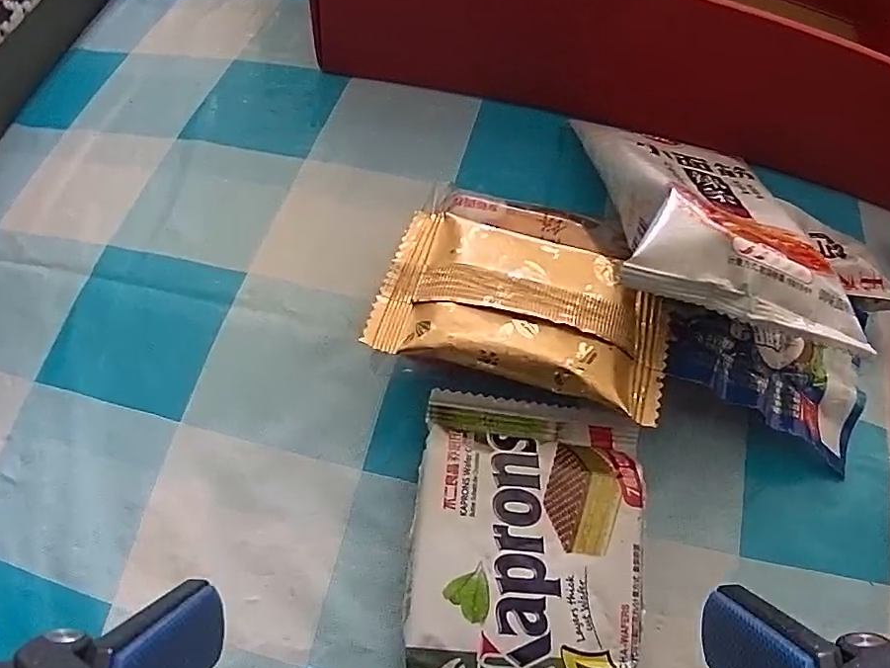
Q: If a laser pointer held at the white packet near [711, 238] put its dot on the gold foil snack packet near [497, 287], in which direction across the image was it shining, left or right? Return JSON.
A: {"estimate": "left"}
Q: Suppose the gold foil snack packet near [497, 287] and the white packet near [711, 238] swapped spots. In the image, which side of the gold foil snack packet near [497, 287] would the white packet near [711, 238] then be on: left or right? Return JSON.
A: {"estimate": "left"}
